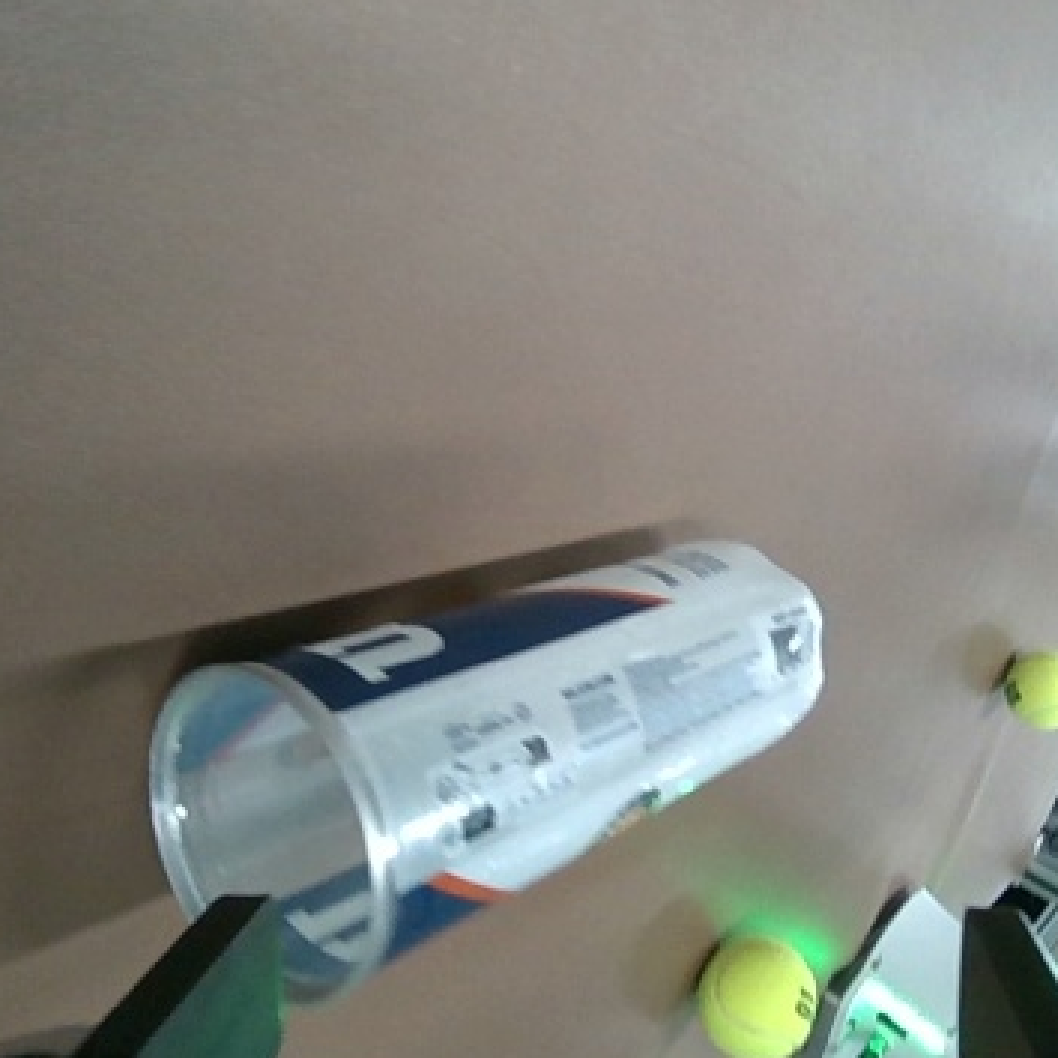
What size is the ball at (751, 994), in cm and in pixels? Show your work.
Actual size ~ 6.9 cm
Opposite edges: (713, 957), (802, 1045)
Size in the image = sqrt((802 - 713)**2 + (1045 - 957)**2) = 125 px
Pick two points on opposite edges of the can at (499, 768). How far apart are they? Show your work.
Actual size ~ 6.9 cm
Opposite edges: (459, 612), (528, 881)
Size in the image = sqrt((528 - 459)**2 + (881 - 612)**2) = 278 px
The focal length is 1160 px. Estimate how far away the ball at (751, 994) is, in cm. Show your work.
Depth = focal length * actual size / size in the image = 1160 * 6.9 / 125 = 64.0 cm
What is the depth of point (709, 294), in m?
0.381
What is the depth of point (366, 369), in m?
0.272
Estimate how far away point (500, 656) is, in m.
0.291
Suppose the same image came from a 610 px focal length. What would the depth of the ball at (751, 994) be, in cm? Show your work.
Depth = focal length * actual size / size in the image = 610 * 6.9 / 125 = 33.7 cm
